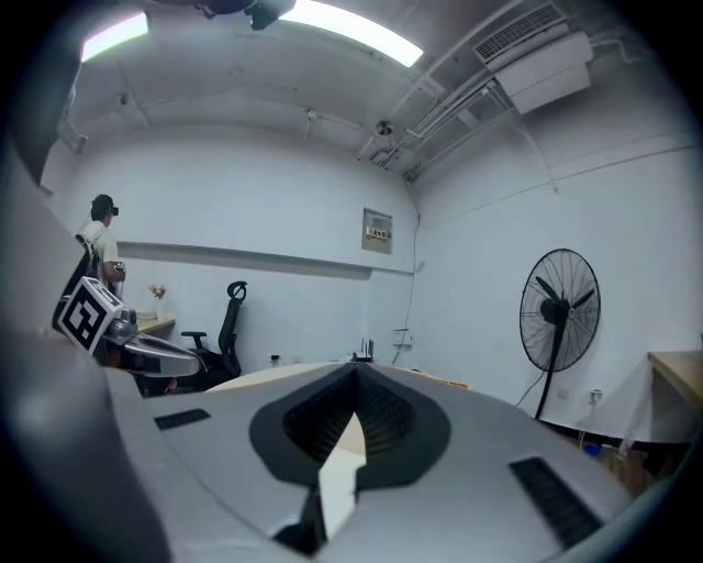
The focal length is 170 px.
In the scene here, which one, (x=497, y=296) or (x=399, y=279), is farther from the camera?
(x=399, y=279)

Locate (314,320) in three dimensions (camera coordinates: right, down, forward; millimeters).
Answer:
(-436, 442, 1785)

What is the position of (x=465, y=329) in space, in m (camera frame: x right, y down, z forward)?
(1.215, 0.532, 1.580)

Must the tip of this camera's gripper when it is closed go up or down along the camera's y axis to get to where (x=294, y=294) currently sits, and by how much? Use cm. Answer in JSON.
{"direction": "down", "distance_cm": 9.1}

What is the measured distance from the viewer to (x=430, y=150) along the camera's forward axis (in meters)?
1.958

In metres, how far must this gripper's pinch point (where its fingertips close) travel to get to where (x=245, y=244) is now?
1.703

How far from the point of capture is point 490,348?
1291mm

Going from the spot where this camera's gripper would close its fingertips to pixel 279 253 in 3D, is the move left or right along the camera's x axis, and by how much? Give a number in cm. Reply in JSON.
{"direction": "left", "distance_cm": 72.5}

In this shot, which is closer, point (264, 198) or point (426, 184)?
point (264, 198)

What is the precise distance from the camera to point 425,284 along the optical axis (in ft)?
7.096

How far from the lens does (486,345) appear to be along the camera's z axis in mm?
1337

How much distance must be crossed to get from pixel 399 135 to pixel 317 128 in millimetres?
1018

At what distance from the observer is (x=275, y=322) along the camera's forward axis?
160.3 cm

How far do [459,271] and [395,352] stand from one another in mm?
1323

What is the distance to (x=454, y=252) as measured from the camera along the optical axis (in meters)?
1.799

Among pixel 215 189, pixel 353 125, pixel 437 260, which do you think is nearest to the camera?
pixel 215 189

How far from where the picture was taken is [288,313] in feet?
5.476

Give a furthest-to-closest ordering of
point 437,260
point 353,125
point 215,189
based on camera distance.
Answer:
point 437,260 > point 353,125 > point 215,189

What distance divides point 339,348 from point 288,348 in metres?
0.598

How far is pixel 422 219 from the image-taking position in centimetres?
228.8

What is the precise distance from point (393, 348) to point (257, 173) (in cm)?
267.1

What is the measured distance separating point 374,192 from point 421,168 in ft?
2.915

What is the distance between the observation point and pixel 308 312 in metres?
1.761

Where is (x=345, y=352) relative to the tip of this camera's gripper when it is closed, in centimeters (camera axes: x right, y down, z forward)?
(-9.7, 81.8, 181.2)

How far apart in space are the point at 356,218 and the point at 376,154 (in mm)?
1076

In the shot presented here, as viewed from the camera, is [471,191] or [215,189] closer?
[215,189]

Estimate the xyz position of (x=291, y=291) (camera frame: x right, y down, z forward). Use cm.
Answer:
(-66.2, 12.0, 169.7)
